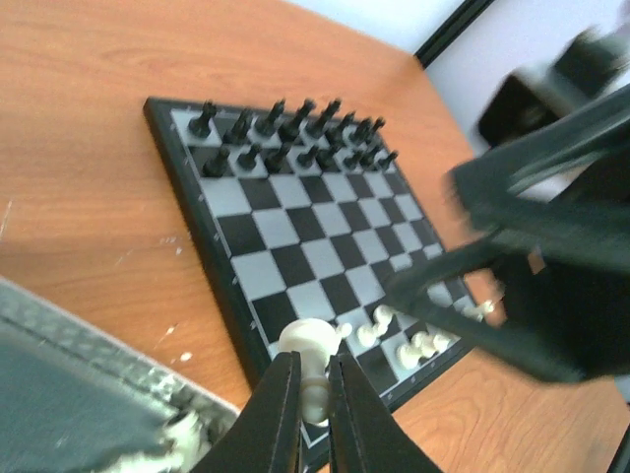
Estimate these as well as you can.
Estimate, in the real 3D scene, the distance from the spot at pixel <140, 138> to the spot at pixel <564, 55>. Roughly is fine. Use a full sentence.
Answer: The distance of the spot at pixel <140, 138> from the spot at pixel <564, 55> is about 267 mm.
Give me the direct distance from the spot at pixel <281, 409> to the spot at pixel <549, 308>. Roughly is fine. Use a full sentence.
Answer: A string stretched from the spot at pixel <281, 409> to the spot at pixel <549, 308> would measure 134 mm.
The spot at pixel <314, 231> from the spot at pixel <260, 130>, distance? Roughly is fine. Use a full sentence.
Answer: As the crow flies, the spot at pixel <314, 231> to the spot at pixel <260, 130> is 103 mm.
